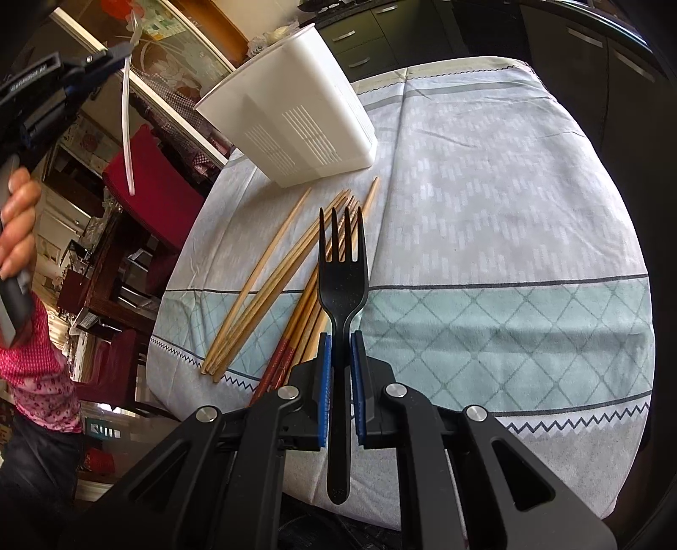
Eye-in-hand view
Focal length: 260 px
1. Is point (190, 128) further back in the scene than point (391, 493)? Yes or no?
Yes
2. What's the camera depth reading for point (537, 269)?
0.138 metres
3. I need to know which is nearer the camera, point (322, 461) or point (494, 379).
Point (494, 379)
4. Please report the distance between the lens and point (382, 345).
0.174 metres
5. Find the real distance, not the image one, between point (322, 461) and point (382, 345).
0.097 metres
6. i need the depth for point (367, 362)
0.098 metres
